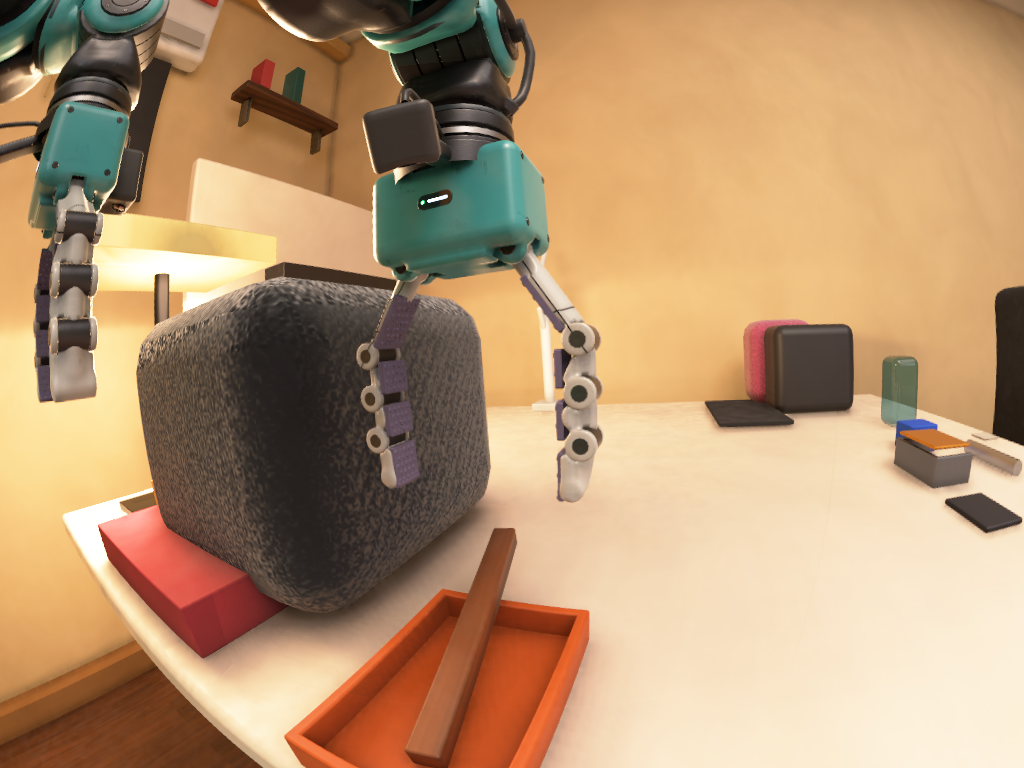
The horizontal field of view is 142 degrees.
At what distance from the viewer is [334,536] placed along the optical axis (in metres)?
0.271

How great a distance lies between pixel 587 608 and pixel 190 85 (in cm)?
214.9

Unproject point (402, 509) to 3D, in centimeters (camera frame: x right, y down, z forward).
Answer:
(-9.6, 11.1, 34.4)

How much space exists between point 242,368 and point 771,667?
410mm

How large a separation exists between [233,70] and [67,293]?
211.5cm

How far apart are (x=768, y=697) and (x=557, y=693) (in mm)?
134

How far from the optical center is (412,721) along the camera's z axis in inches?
7.08

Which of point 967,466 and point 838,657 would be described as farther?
point 967,466

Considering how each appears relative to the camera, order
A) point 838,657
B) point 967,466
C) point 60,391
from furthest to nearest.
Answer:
point 967,466 > point 838,657 > point 60,391

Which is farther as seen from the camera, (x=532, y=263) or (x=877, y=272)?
(x=877, y=272)

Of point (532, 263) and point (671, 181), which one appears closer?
point (532, 263)

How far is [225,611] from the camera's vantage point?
24.0cm

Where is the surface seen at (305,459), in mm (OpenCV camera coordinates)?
(-142, 52, 257)

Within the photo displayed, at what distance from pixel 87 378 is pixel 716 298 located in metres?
1.581

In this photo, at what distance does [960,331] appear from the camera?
954 millimetres

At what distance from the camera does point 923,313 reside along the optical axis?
3.372 ft

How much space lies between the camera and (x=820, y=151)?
111.2 centimetres

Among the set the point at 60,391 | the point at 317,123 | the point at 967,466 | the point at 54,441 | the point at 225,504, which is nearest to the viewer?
the point at 60,391

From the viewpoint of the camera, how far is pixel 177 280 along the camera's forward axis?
0.571 m

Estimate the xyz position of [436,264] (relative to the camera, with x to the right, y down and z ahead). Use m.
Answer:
(-0.036, -0.057, 0.190)

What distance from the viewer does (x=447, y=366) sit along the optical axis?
1.415 ft

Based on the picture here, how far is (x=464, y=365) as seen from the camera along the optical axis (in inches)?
18.41

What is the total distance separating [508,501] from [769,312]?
49.46 inches
